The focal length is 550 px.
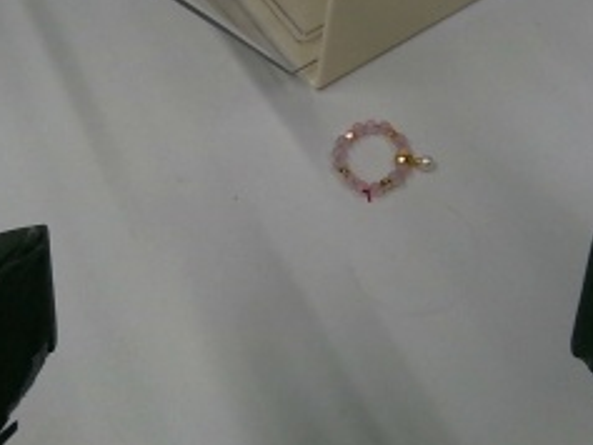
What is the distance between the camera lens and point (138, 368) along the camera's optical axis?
0.168 metres

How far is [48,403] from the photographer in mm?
166

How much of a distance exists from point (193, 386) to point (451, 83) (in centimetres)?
13.6

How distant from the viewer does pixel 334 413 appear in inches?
6.17

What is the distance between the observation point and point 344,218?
181 millimetres

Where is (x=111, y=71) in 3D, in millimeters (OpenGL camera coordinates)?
(-78, 64, -221)

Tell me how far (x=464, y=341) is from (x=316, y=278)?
4.7 cm

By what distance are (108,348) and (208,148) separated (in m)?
0.078

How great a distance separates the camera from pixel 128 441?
0.522 feet

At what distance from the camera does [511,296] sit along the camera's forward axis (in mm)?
165

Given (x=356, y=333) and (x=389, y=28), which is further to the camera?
(x=389, y=28)

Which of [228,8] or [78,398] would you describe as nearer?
[78,398]

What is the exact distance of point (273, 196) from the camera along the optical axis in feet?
0.616

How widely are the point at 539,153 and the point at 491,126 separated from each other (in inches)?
0.69

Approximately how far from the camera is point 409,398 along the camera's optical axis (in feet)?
0.513

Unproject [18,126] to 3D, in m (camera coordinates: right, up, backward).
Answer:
(-0.114, 0.040, -0.215)

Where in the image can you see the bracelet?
(371, 161)

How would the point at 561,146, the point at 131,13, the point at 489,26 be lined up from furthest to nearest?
the point at 131,13
the point at 489,26
the point at 561,146
